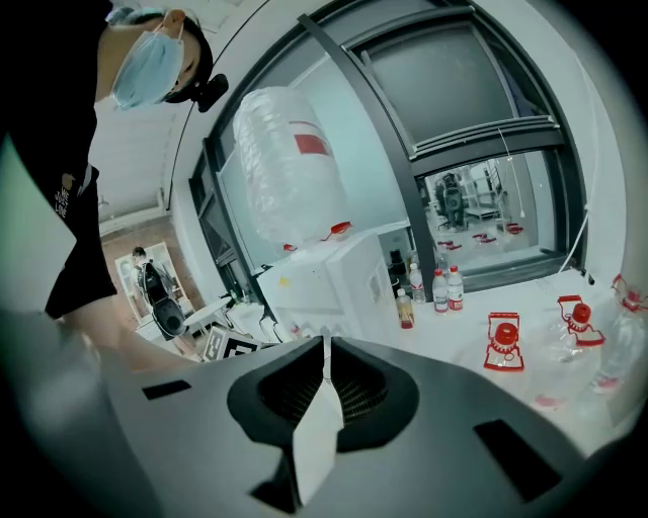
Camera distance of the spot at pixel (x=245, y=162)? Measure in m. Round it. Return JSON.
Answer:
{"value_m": 0.36}
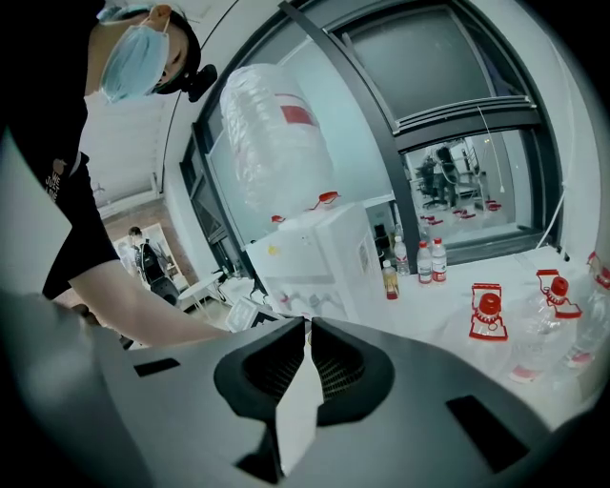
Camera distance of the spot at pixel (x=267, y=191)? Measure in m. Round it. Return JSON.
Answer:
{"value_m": 0.33}
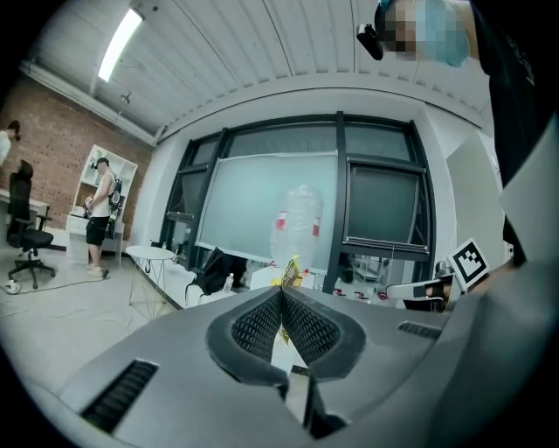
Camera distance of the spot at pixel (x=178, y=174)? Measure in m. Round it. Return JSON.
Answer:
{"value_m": 2.18}
